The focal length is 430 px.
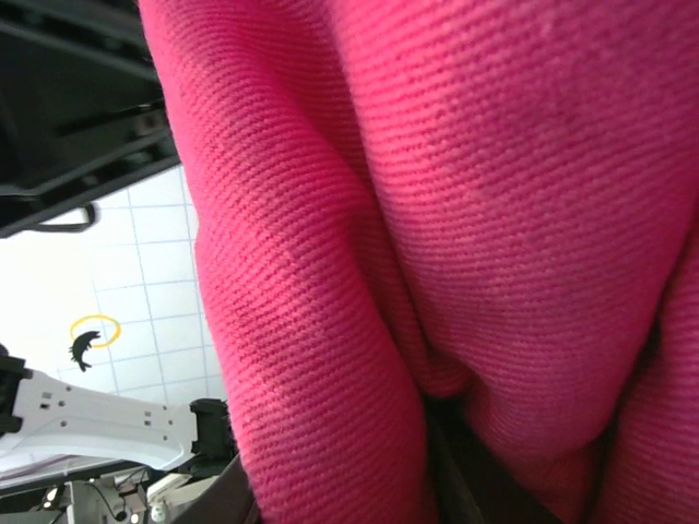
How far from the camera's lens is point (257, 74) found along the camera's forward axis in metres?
0.065

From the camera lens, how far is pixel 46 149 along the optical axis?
10.3cm

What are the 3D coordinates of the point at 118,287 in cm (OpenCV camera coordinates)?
(-41.8, 4.3, 75.6)

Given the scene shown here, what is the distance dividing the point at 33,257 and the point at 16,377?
408 millimetres

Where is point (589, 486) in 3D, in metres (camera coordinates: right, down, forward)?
(0.041, 0.039, 0.074)

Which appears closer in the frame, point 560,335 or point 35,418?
point 560,335

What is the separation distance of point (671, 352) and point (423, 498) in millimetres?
40

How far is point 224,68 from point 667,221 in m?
0.064

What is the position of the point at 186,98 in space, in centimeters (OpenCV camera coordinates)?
(-2.6, -2.5, 6.5)

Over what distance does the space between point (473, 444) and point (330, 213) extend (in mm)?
46

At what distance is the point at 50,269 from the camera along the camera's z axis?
70.6 centimetres

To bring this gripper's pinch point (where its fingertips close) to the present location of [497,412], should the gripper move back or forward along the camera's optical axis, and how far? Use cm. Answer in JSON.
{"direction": "back", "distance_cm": 2.4}

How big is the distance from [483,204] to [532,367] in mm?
26

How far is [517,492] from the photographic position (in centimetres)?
5.8

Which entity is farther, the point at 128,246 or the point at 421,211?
the point at 128,246

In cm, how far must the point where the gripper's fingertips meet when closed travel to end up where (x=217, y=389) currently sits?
87.6

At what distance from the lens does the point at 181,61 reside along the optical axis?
65mm

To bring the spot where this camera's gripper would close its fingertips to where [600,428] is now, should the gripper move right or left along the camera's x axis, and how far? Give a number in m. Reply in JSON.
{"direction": "right", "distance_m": 0.038}

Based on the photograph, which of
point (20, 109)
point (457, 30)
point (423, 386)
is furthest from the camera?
point (20, 109)

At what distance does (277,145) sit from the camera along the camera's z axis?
6.3 cm

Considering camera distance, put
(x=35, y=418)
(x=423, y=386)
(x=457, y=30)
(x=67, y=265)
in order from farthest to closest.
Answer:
(x=67, y=265) > (x=35, y=418) > (x=423, y=386) > (x=457, y=30)

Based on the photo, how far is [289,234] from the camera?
0.202ft

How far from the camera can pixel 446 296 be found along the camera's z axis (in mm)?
65

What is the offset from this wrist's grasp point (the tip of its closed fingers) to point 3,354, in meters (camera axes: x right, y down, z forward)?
(-0.313, 0.046, 0.282)

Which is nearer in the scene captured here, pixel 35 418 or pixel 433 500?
pixel 433 500

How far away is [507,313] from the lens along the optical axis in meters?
0.061
